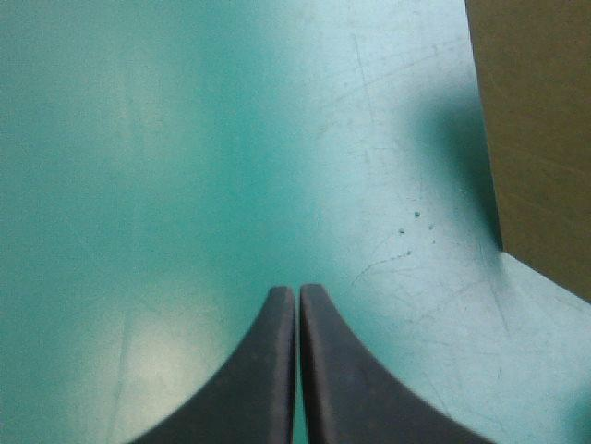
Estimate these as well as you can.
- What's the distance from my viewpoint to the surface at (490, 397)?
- 242 mm
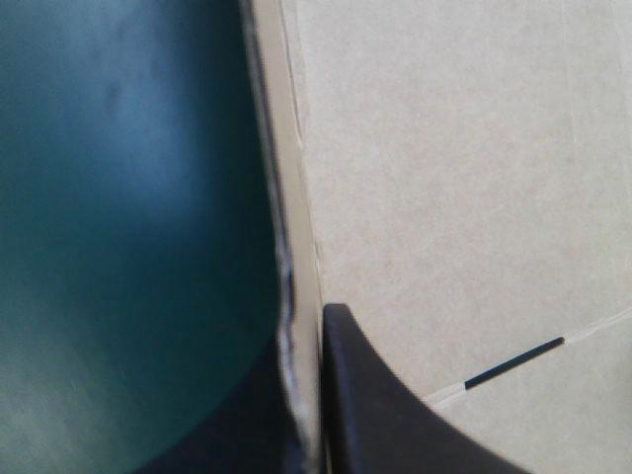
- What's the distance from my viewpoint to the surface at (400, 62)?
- 218 mm
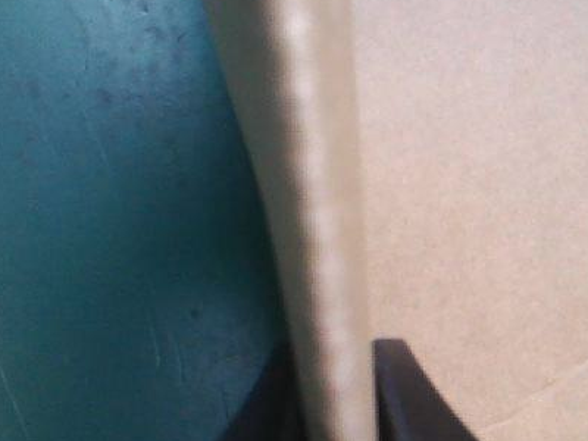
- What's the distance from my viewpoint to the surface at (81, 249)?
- 212 mm
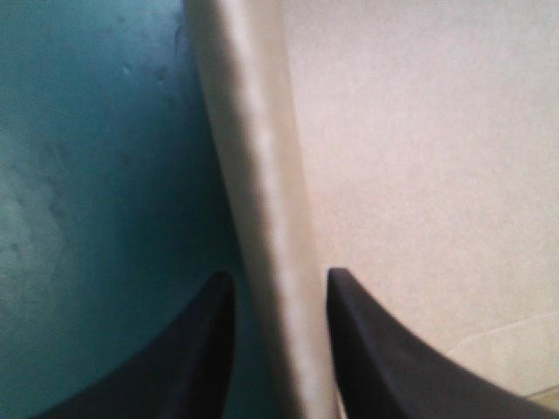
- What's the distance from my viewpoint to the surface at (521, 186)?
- 163 mm
